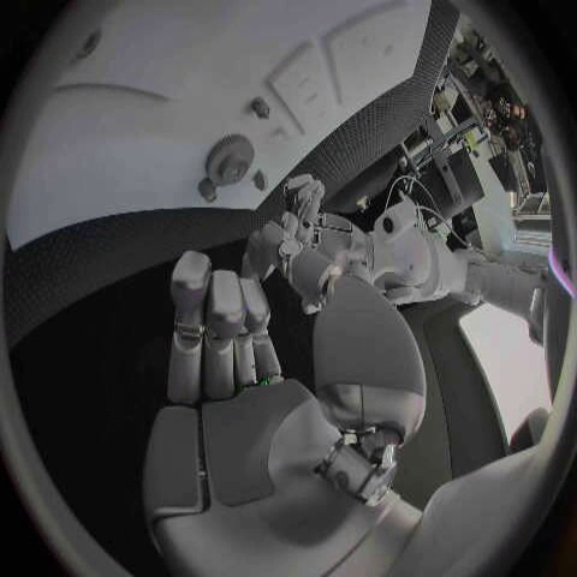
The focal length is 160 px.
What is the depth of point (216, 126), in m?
0.118
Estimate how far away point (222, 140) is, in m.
0.136
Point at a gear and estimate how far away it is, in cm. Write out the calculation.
Position in the image: (228, 160)
Endpoints: (210, 179), (248, 141)
Size in pixels = √((248 - 210)² + (179 - 141)²) = 54 px
Actual size ≈ 5.5 cm
Depth = focal length × actual size / size in pixels = 160 × 5.5 / 54 = 16.3 cm
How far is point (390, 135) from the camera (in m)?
0.323
